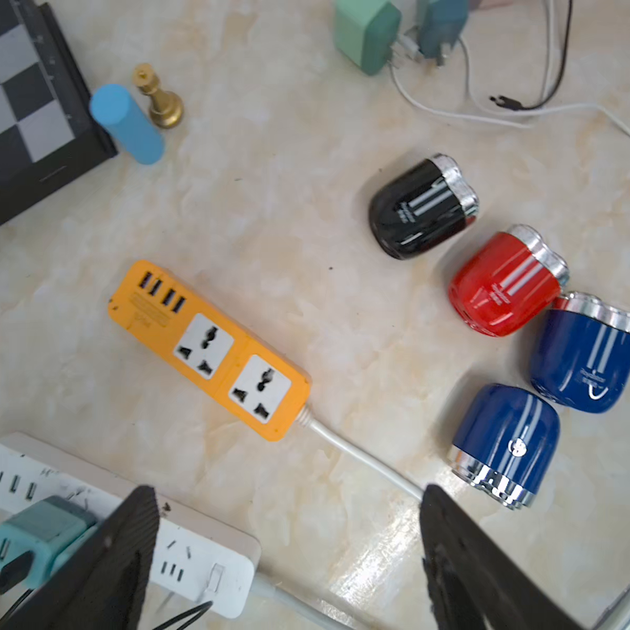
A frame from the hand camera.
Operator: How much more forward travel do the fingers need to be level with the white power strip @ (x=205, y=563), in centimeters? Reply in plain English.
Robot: Only counting the approach direction, the white power strip @ (x=205, y=563) is forward of the fingertip plane by 8 cm.
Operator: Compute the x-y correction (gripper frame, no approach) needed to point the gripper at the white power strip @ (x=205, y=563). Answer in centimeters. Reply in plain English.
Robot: In the tool frame, pointing the fingers straight at the white power strip @ (x=205, y=563) calls for a shift of 6 cm to the left and 17 cm down.
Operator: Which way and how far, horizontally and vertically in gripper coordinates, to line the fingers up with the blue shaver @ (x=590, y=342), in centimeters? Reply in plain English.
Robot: The alignment correction needed for the blue shaver @ (x=590, y=342) in the gripper frame is 19 cm to the right and 3 cm down.
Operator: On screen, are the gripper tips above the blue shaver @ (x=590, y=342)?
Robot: No.
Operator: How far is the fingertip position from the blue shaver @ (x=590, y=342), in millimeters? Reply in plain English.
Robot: Measured from the fingertips, the blue shaver @ (x=590, y=342) is 236 mm away.
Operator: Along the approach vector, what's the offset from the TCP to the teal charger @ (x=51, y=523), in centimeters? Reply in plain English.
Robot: Along the gripper's pointing direction, the teal charger @ (x=51, y=523) lies ahead of the fingertips by 8 cm.
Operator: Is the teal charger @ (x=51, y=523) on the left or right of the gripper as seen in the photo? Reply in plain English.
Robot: Horizontally, the teal charger @ (x=51, y=523) is offset from the gripper to the left.
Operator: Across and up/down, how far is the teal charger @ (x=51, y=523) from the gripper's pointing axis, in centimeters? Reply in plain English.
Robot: In the gripper's own frame, pointing the fingers straight at the teal charger @ (x=51, y=523) calls for a shift of 15 cm to the left and 13 cm down.
